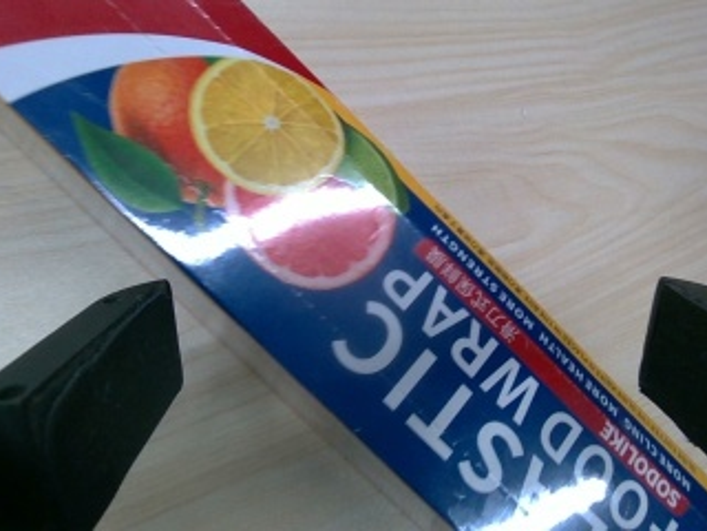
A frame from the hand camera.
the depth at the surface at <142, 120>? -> The camera is 9.0 cm from the surface at <142, 120>.
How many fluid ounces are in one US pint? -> 16 US fluid ounces
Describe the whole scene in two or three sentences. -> A long, mostly blue box of plastic food wrap, with citrus fruit pictured on it, lies diagonally across a pale wood-grain surface. Two dark gripper fingers show at the left and right edges of the view. Bright light reflects off the glossy packaging.
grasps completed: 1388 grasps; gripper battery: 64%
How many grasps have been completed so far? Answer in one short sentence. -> 1388 grasps have been completed.
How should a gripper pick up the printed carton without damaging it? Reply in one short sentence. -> Grip it gently across its narrow width so the cardboard isn't crushed.
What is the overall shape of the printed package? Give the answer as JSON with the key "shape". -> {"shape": "long rectangular box"}
